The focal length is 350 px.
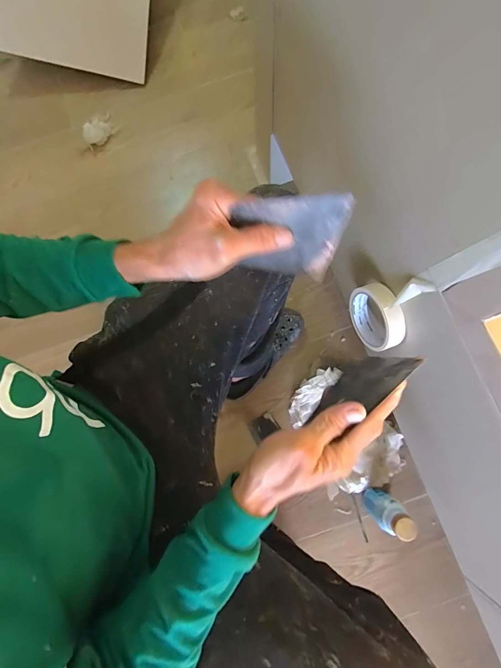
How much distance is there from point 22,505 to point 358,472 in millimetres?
635

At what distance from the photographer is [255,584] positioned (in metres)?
0.388

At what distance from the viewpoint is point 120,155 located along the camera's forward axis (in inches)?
38.79

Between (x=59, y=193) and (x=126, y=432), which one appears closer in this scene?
(x=126, y=432)

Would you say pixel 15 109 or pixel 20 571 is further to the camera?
pixel 15 109

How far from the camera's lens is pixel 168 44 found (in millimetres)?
1065

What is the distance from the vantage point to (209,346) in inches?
17.69

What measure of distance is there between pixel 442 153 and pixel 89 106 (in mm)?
951

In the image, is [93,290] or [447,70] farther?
[447,70]

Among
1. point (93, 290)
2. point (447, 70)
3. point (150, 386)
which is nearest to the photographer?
point (93, 290)

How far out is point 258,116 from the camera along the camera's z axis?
101.8cm

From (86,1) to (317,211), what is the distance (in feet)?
4.644

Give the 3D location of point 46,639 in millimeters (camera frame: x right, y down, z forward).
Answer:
(-150, 225, 260)

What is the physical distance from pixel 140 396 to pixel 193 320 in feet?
0.380

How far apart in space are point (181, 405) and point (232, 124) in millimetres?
921

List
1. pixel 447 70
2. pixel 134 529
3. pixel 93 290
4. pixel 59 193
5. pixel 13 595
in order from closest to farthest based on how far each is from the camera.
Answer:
1. pixel 13 595
2. pixel 93 290
3. pixel 134 529
4. pixel 447 70
5. pixel 59 193

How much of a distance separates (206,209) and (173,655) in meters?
0.369

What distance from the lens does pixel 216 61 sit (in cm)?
104.8

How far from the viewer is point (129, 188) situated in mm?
1021

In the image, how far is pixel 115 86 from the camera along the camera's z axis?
1012 mm

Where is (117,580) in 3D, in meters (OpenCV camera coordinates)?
(-0.135, 0.250, 0.358)

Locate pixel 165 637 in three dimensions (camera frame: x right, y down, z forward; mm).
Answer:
(-69, 247, 288)

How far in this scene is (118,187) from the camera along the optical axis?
1.018 metres
